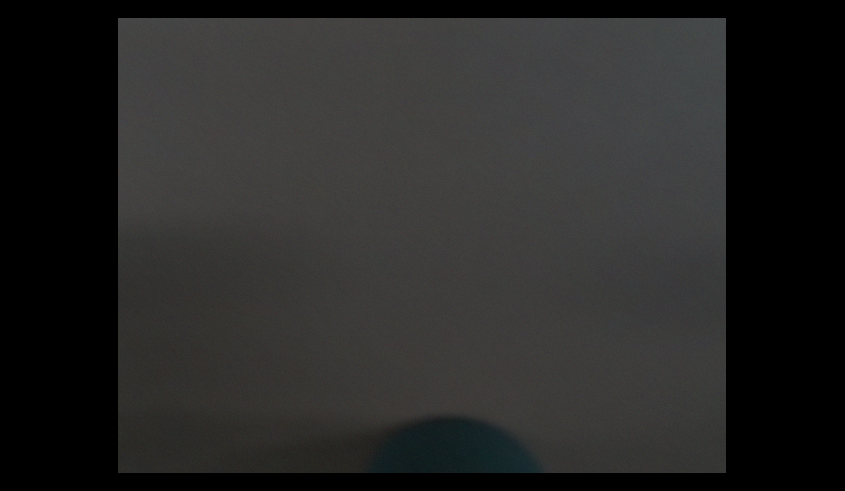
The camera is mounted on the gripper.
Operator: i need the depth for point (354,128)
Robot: 272 mm from the camera.
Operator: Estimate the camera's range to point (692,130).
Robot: Close to 276 mm.
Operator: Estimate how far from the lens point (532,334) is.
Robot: Approximately 285 mm.
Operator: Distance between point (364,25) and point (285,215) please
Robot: The distance is about 72 mm.
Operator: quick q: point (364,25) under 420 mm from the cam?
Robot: Yes
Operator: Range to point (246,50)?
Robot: About 268 mm.
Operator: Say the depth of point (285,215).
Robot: About 276 mm from the camera.
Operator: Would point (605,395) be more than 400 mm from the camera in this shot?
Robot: No
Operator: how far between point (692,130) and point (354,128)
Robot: My estimate is 117 mm.
